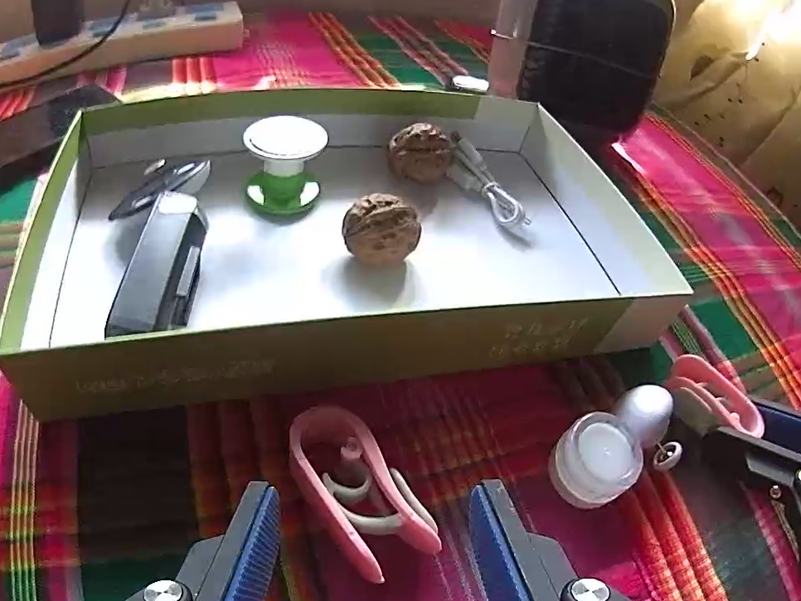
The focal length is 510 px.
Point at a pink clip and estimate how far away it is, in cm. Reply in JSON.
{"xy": [338, 427], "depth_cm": 15.0}
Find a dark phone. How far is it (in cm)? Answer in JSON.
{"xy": [11, 150], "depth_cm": 21.3}
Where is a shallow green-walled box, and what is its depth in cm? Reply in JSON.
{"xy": [338, 326], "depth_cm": 13.9}
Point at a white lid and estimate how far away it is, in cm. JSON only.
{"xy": [283, 134], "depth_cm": 19.5}
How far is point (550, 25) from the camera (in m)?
0.246
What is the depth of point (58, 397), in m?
0.133
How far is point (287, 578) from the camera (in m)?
0.129
